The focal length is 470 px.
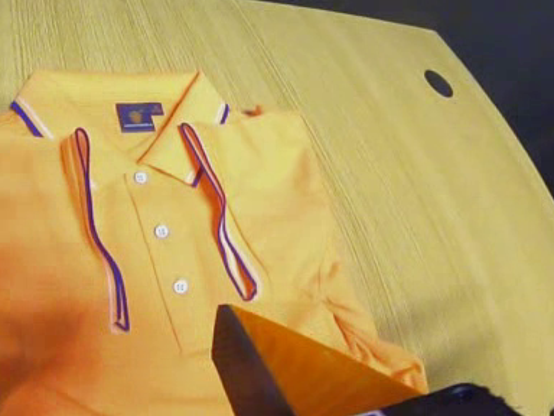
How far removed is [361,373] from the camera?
0.405ft

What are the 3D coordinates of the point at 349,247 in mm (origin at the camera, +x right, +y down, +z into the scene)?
(64, 39, 395)

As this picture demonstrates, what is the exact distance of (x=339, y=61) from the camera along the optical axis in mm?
548

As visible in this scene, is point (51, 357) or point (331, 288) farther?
point (331, 288)

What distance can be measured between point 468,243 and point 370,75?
26.0 cm

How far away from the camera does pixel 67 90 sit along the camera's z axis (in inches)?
13.19

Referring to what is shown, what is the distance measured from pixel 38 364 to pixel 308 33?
1.680 ft

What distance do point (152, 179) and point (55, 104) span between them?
104 millimetres

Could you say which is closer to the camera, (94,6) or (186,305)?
(186,305)

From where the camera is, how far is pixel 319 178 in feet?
1.314

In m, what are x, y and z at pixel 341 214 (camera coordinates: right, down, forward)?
(0.057, 0.008, 0.409)

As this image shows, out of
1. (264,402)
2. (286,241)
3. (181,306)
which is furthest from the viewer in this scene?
(286,241)

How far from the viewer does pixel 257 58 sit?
0.481 meters

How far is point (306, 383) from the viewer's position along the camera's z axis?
0.118 metres

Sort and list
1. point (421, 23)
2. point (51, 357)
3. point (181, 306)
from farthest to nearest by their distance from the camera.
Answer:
point (421, 23) > point (181, 306) > point (51, 357)

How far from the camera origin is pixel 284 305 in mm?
331

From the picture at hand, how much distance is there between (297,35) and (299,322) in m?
0.394

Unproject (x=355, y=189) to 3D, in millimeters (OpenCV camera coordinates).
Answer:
(75, -17, 434)

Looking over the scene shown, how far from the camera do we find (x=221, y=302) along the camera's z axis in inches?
12.23

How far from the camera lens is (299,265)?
0.349 meters

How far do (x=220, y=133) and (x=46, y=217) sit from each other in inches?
6.38

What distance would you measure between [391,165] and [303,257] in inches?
7.27

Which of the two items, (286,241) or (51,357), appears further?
(286,241)
